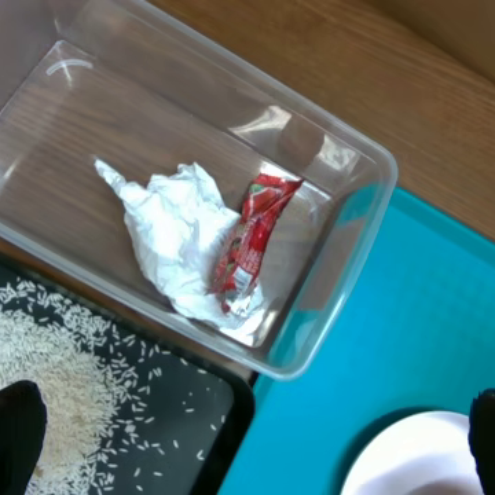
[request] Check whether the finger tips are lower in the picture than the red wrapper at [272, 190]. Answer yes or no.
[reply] Yes.
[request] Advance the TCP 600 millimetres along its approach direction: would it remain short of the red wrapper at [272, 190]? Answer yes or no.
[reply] No.
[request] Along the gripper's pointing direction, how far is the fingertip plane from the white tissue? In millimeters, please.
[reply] Approx. 250 millimetres.
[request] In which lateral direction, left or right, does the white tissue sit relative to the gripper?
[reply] Left.
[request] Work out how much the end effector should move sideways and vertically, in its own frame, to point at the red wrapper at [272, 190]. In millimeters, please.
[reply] 10 millimetres to the right and 54 millimetres down.
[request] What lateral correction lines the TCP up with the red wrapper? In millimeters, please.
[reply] 10 millimetres to the right.
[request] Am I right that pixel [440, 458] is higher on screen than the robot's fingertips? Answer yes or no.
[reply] No.
